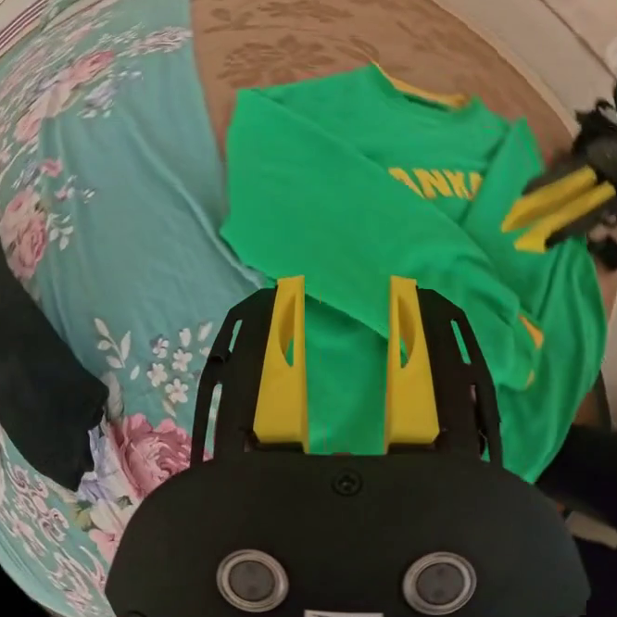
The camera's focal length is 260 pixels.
Distance of the spot at pixel x=161, y=179 relative to the bed near x=136, y=199?
(a) 3.8 centimetres
(b) 6.6 centimetres
(a)
Depth of the bed near x=136, y=199 from the viewer?
(a) 55.4 centimetres
(b) 25.7 centimetres
(c) 5.6 centimetres
(d) 12.0 centimetres
(b)
Estimate depth: the spot at pixel x=349, y=171.
(a) 15.4 centimetres
(b) 28.0 centimetres
(b)
Of the spot at pixel x=339, y=308 and the spot at pixel x=471, y=149, which sits deeper in the scene?
(a) the spot at pixel x=339, y=308
(b) the spot at pixel x=471, y=149
(b)
Determine the distance from the spot at pixel x=164, y=394 to the spot at pixel x=471, y=149.
(a) 112.5 centimetres
(b) 53.3 centimetres
(b)
Estimate the true distance between the spot at pixel x=349, y=171 and the spot at pixel x=339, y=308.
(a) 11.0 centimetres
(b) 16.6 centimetres
(b)
From the spot at pixel x=363, y=160, how far is the spot at pixel x=233, y=267?
(a) 20.0 centimetres
(b) 33.2 centimetres
(c) 12.0 centimetres
(d) 55.2 centimetres
(a)
